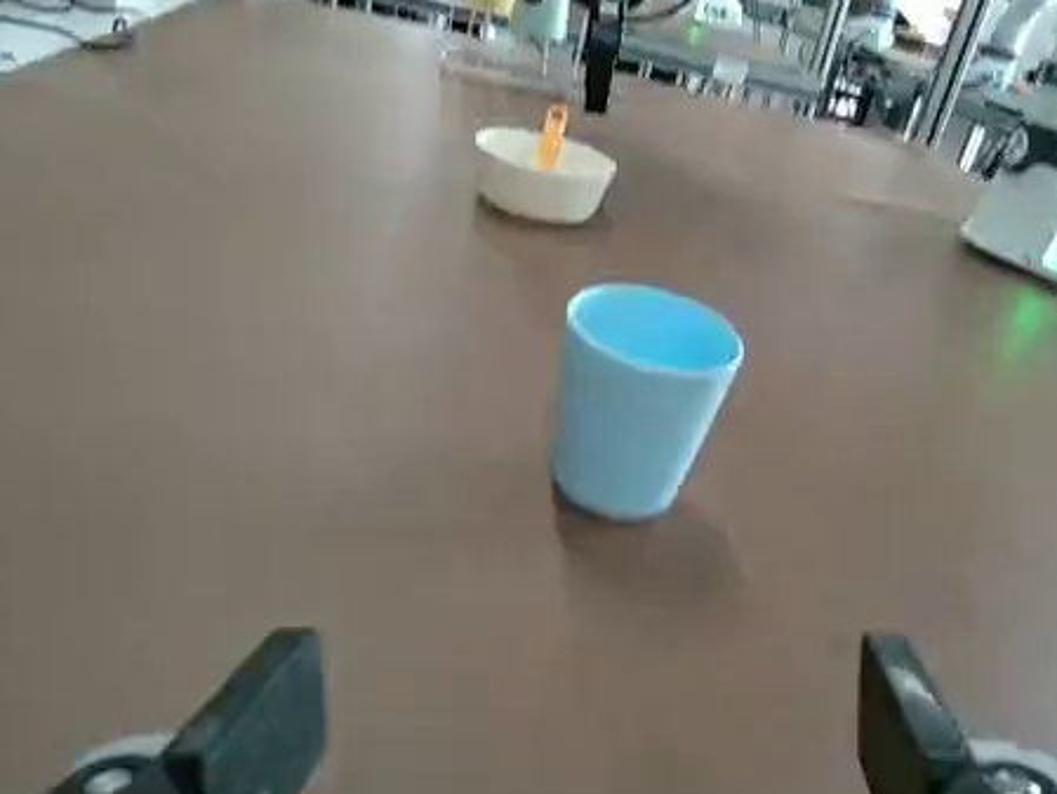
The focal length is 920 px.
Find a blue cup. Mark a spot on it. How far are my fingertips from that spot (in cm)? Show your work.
Where the fingertips would meet: at (596, 644), depth ≈ 15.6 cm
Blue cup: at (636, 439), depth ≈ 37.2 cm
Ahead = object depth − fingertip depth = 37.2 − 15.6 = 21.6 cm
Right of the fingertips ≈ 0.5 cm
Down from the fingertips ≈ -1.3 cm
Distance = √(ahead² + right² + down²) = √(21.6² + 0.5² + (-1.3)²) = 21.6 cm
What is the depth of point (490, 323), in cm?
55.4
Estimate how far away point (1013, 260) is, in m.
0.961
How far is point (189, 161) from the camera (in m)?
0.684
